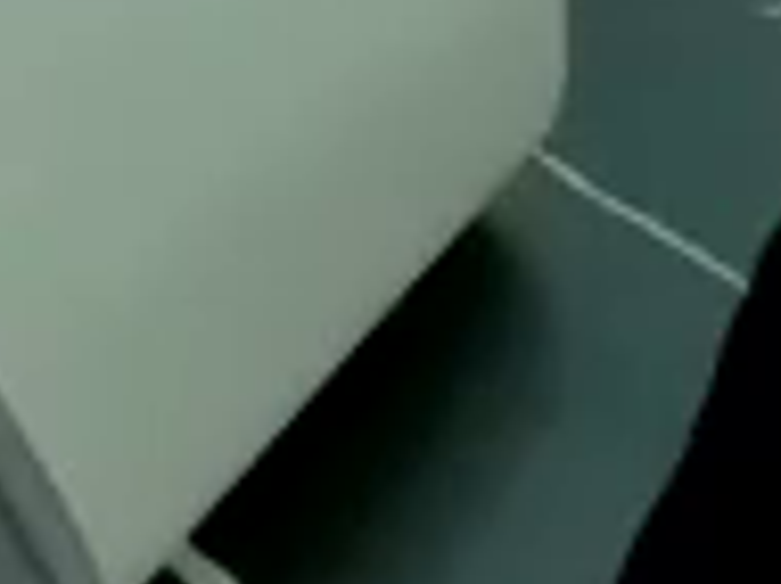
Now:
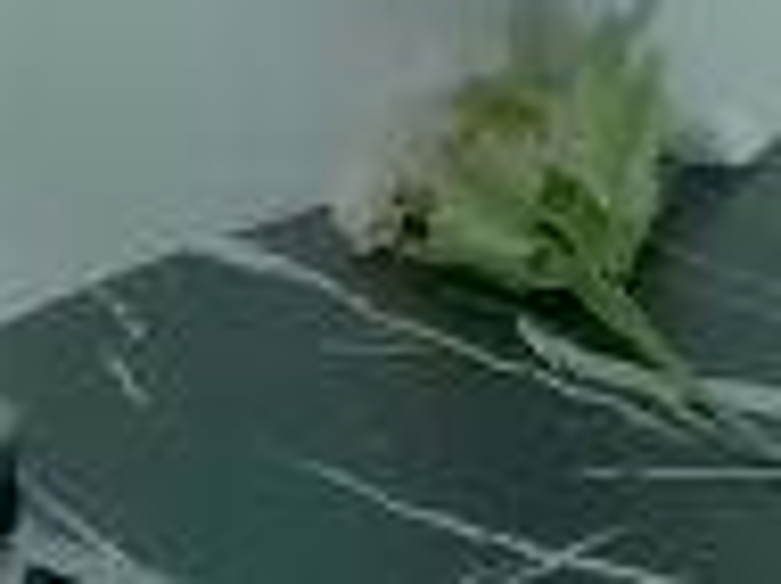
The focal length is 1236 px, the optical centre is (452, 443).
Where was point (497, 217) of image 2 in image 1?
out of view
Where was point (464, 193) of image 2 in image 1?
out of view
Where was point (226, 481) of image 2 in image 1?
out of view
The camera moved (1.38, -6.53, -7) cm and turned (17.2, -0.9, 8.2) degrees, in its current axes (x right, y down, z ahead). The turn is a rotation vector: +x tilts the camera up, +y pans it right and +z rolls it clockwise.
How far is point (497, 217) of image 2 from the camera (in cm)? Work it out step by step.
Match in image 1: out of view, so can't triangulate
Depth: about 48.0 cm
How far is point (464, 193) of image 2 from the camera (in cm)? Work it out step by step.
Match in image 1: out of view, so can't triangulate
Depth: about 49.3 cm
